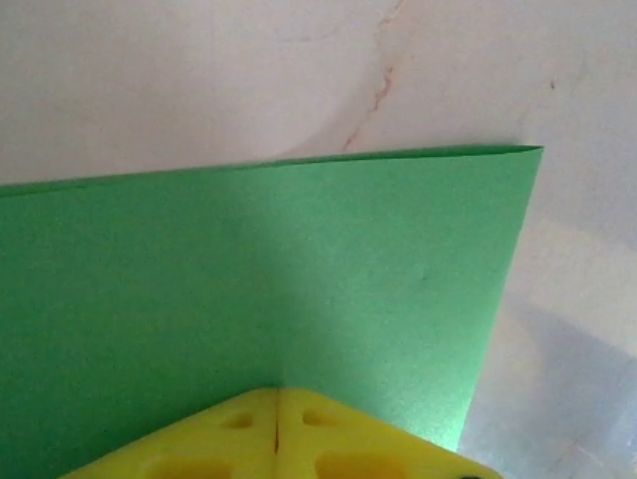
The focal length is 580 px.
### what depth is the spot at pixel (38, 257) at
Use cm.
Close to 6.1 cm.

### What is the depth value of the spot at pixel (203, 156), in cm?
Looks like 6.9 cm.

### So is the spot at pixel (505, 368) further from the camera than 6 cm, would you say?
yes

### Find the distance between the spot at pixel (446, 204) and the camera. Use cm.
The spot at pixel (446, 204) sits about 10.3 cm away.

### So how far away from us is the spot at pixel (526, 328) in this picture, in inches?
5.6 in from the camera.

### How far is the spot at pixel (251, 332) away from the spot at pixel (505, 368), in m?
approx 0.080 m

